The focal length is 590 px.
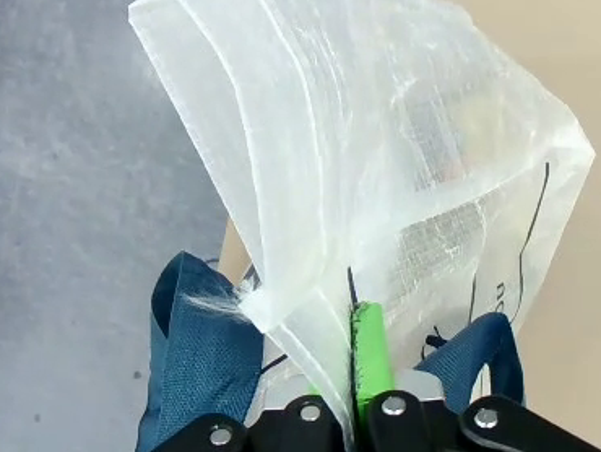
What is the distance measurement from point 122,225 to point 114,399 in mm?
575

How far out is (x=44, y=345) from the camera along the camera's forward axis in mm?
1778

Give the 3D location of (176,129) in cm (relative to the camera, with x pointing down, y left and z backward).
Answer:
(-24.1, 31.8, -146.0)

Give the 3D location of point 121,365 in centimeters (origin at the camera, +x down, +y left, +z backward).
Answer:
(41.9, 54.5, -169.4)

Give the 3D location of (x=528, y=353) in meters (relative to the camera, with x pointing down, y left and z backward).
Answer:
(0.103, -0.177, -0.433)

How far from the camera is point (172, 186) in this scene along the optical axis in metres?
1.499

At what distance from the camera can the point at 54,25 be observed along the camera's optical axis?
4.944 ft

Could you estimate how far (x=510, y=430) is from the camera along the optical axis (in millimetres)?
98

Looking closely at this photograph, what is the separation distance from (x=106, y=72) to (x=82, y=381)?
95.8cm

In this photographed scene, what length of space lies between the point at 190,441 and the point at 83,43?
1591mm

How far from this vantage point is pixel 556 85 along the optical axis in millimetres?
384

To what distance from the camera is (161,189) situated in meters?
1.511

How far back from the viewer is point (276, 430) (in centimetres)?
10.9

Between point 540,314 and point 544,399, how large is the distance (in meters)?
0.076

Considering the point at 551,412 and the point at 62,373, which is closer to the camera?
the point at 551,412

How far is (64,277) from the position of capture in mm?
1681

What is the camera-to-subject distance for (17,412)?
6.289 feet

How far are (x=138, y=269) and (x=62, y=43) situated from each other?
66.4 cm

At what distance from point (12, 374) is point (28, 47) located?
1.101 meters

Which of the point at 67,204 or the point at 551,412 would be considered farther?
the point at 67,204
